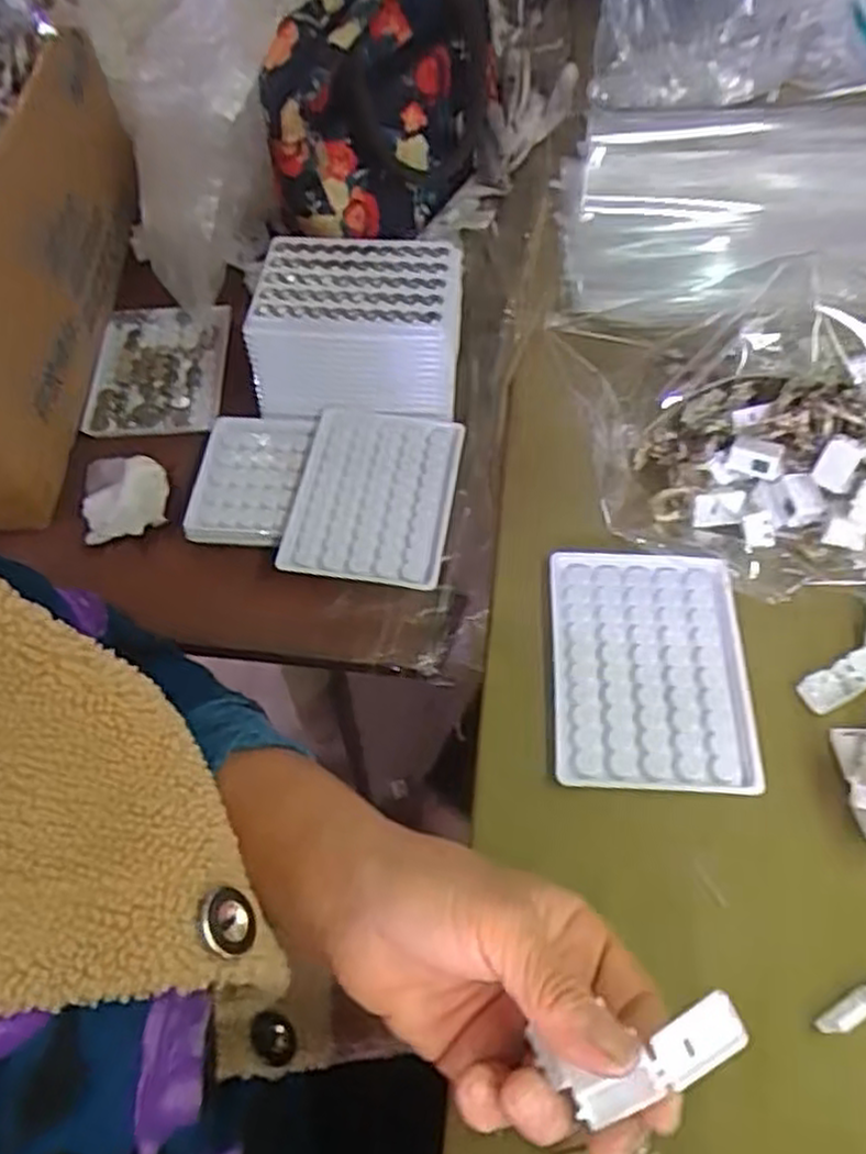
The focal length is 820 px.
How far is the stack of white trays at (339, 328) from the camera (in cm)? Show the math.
Opposite edges: (243, 328), (460, 328)
True size ≈ 14.2 cm
Size in pixels = 460 - 243 = 217 px
Distance = focal length * true size / size in pixels = 820 * 14.2 / 217 = 53.7 cm
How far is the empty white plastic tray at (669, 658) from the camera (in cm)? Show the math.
Opposite edges: (655, 555), (655, 791)
True size ≈ 11.8 cm
Size in pixels = 791 - 555 = 236 px
Distance = focal length * true size / size in pixels = 820 * 11.8 / 236 = 41.0 cm
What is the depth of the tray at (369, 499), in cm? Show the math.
Opposite edges: (385, 413), (357, 581)
True size ≈ 10.5 cm
Size in pixels = sqrt((385 - 357)^2 + (581 - 413)^2) = 170 px
Distance = focal length * true size / size in pixels = 820 * 10.5 / 170 = 50.6 cm
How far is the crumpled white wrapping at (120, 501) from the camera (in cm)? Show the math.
Opposite edges: (125, 457), (125, 538)
True size ≈ 5.1 cm
Size in pixels = 538 - 457 = 81 px
Distance = focal length * true size / size in pixels = 820 * 5.1 / 81 = 51.6 cm
